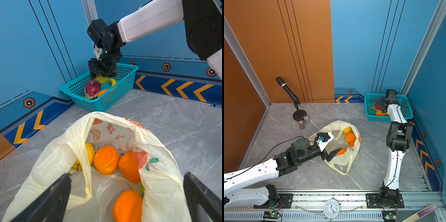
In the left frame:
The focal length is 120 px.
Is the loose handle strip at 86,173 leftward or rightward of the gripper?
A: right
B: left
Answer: B
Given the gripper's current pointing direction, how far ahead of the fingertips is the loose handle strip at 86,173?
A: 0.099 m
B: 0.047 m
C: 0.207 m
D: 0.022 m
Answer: A
